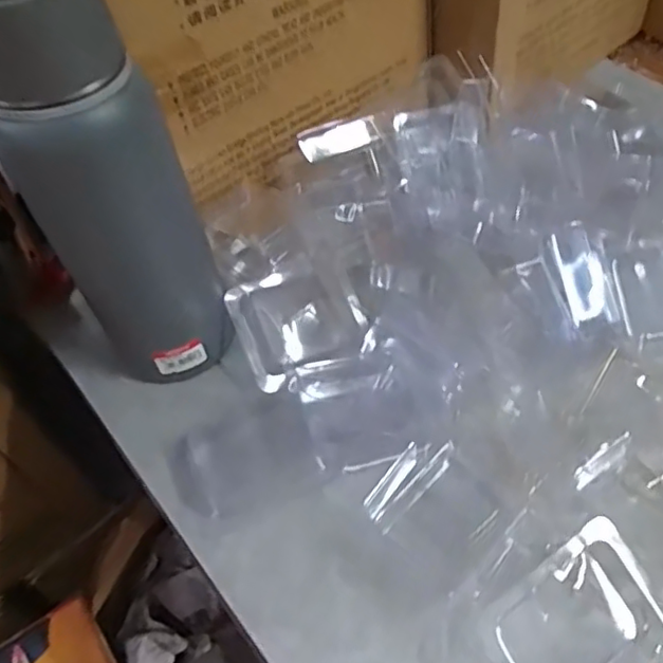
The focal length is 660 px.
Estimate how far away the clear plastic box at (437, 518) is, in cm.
38.0
